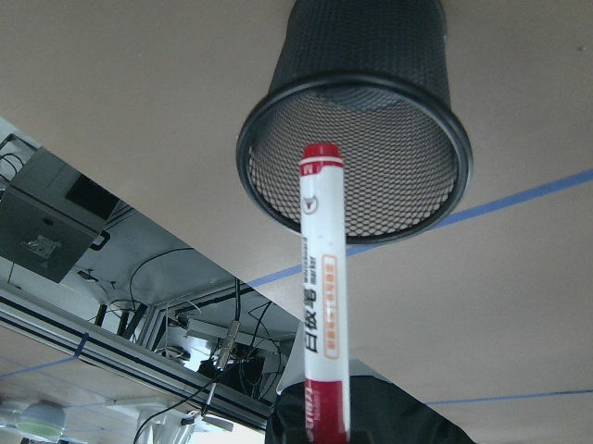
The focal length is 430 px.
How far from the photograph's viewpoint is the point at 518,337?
1.514 ft

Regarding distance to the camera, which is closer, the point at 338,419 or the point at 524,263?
the point at 338,419

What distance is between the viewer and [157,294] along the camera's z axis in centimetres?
222.9

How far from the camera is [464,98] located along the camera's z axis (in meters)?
0.25

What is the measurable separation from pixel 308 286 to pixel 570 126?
0.21 metres

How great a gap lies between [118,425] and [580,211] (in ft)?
4.94

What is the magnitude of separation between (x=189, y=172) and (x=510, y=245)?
0.854ft

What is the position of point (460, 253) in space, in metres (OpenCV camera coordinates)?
(0.138, 0.025, 0.363)

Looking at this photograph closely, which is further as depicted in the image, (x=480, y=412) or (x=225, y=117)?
(x=480, y=412)

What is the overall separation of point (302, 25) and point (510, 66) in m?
0.12

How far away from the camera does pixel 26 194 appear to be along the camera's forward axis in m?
1.30

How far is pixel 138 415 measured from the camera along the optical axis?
1168mm

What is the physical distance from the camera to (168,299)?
7.400ft

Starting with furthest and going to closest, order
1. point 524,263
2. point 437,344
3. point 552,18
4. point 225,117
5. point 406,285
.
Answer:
point 437,344 → point 406,285 → point 524,263 → point 225,117 → point 552,18

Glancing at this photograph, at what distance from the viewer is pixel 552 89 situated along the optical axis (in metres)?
0.23

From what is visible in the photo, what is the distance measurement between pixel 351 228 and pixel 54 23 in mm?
212

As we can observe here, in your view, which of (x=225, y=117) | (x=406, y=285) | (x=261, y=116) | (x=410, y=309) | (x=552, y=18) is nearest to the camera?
(x=261, y=116)

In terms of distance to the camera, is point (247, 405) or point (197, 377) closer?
point (197, 377)

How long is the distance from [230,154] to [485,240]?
21.1 centimetres

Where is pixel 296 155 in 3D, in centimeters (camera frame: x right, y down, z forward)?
(0.0, -3.5, 22.2)

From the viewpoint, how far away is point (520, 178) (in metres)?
0.29

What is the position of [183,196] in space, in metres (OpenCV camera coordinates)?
(-0.094, -0.023, 0.360)

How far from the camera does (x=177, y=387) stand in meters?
1.01
